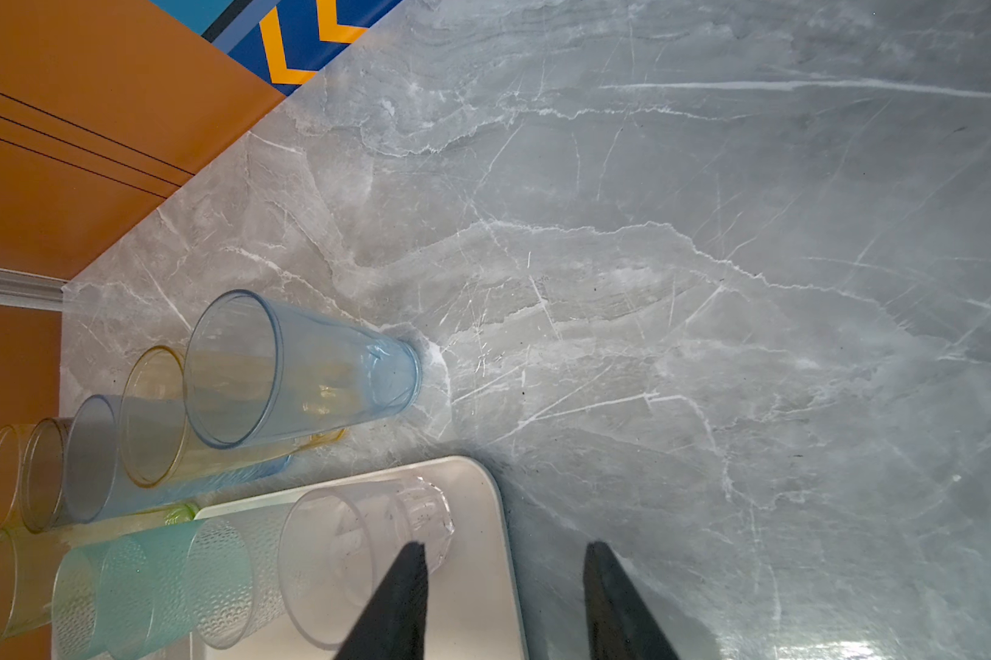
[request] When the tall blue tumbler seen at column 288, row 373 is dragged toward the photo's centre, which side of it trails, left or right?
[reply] Left.
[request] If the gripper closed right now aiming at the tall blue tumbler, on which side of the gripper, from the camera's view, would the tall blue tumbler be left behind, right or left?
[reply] Left.
